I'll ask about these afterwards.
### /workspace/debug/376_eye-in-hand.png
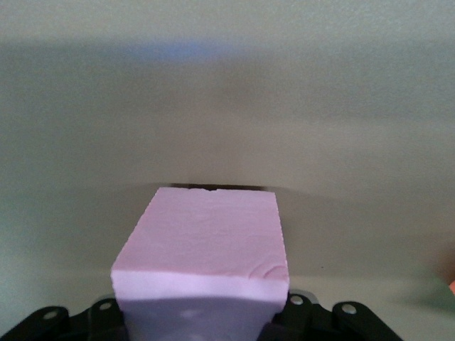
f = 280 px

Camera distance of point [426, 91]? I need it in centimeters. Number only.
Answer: 12.6
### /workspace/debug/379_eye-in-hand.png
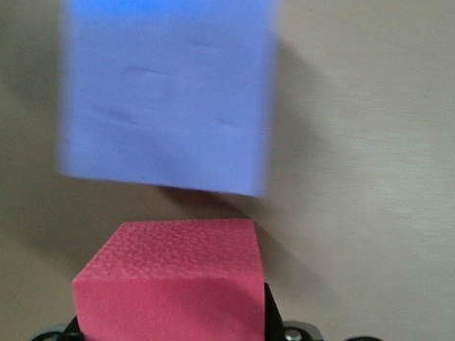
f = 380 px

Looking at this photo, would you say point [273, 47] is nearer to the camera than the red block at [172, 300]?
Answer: Nope
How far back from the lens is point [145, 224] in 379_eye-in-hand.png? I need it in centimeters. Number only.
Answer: 16.9
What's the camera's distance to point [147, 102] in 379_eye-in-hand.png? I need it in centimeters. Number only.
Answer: 10.4
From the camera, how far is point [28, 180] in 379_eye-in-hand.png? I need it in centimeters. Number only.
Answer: 17.8
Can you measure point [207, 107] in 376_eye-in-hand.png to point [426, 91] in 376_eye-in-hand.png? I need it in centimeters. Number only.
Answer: 10.2
